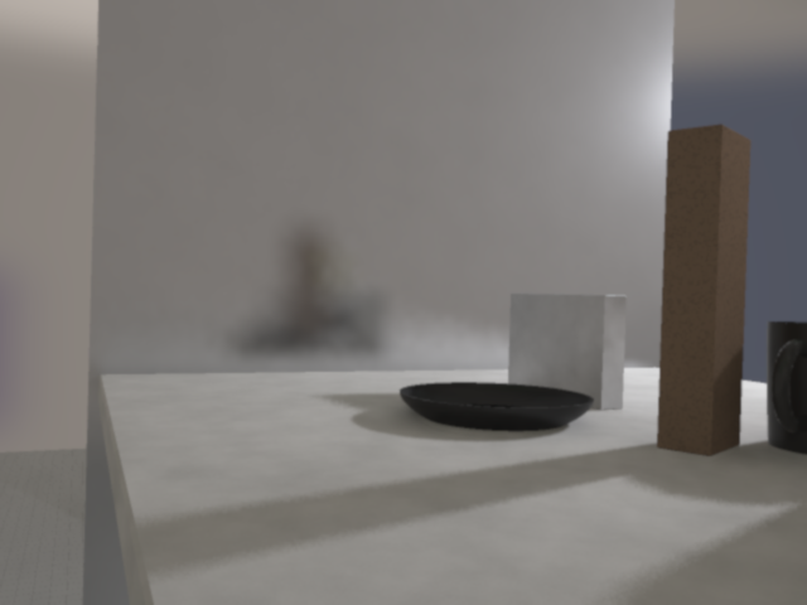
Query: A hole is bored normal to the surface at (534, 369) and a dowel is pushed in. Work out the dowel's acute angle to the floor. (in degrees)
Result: 0°
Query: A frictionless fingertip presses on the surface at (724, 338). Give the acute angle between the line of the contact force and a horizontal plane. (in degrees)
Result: 0°
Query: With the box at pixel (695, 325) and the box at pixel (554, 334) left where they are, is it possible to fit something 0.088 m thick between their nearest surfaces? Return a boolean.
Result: true
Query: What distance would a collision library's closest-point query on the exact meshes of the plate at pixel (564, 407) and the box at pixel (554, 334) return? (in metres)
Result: 0.042 m
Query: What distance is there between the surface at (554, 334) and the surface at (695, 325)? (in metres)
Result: 0.234 m
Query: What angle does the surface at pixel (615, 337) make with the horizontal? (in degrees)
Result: 90°
